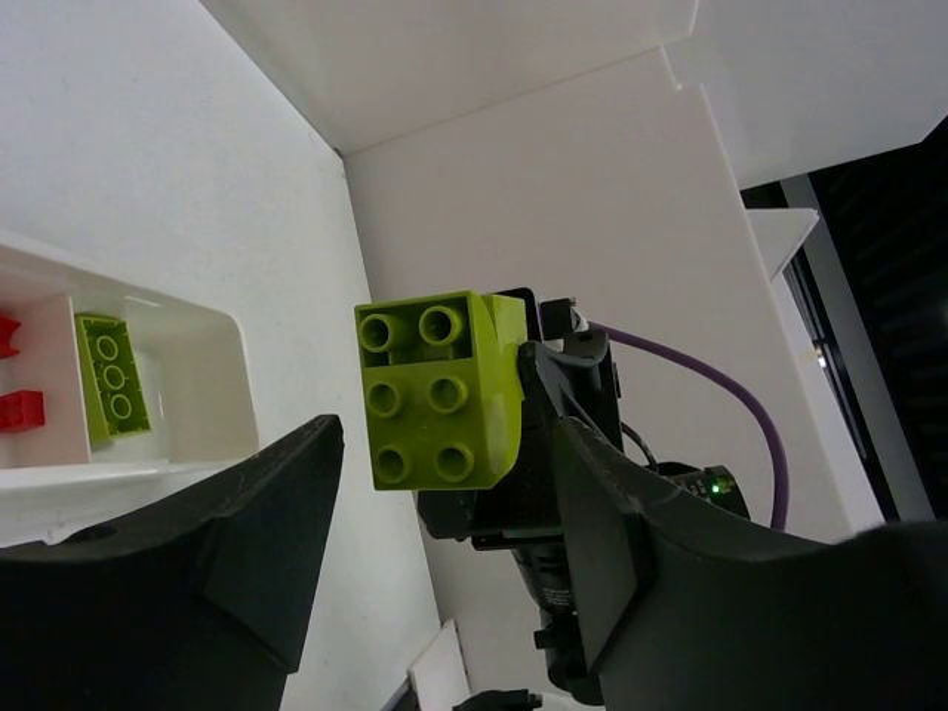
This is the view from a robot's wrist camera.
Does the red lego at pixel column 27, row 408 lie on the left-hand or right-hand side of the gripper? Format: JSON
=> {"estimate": "left"}
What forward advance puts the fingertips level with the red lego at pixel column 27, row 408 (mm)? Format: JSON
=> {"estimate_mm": 63}
